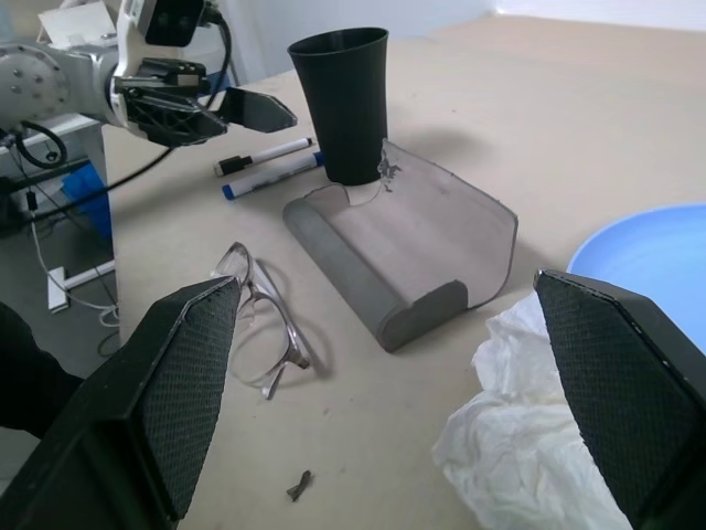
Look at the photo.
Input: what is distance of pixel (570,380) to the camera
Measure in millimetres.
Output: It's 87 mm away.
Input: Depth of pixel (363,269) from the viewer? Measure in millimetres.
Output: Approximately 255 mm.
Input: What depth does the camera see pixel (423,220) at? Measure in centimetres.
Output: About 32.8 cm from the camera.
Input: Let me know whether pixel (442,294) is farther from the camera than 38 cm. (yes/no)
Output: no
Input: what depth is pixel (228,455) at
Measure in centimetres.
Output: Its depth is about 21.0 cm.
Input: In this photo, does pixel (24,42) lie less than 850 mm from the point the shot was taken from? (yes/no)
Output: yes
